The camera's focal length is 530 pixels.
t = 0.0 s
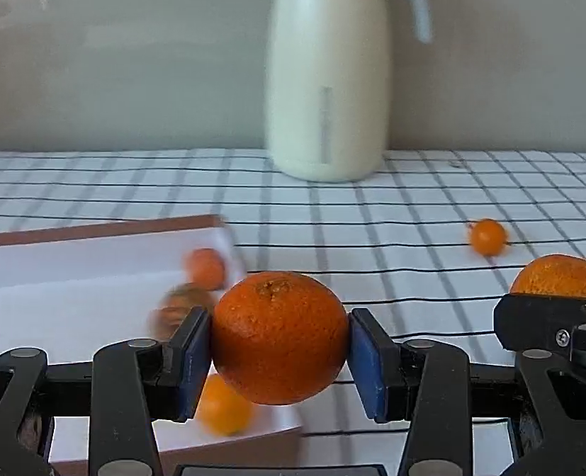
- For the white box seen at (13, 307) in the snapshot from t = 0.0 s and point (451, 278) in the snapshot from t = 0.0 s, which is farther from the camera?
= point (451, 278) in the snapshot from t = 0.0 s
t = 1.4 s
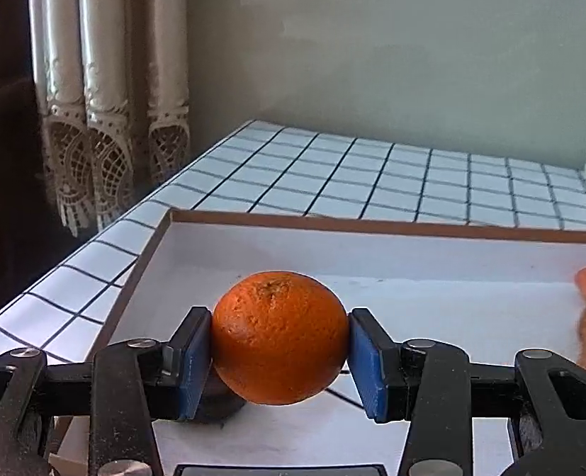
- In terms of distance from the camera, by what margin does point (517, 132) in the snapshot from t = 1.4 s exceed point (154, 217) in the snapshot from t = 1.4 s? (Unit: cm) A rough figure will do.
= 16
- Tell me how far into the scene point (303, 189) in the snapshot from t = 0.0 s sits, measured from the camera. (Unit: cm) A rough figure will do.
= 54
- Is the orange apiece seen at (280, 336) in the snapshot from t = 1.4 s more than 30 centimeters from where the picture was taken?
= Nope.
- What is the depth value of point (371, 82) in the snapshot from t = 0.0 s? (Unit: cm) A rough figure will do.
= 52
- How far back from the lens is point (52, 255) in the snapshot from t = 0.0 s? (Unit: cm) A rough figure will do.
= 36
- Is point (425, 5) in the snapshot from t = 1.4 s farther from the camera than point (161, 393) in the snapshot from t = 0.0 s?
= Yep.
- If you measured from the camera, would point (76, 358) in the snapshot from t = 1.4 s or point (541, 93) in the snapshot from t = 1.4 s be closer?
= point (76, 358) in the snapshot from t = 1.4 s
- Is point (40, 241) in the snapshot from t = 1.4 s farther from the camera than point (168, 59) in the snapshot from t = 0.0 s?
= Yep.
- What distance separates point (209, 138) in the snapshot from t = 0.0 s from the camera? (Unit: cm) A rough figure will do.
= 65
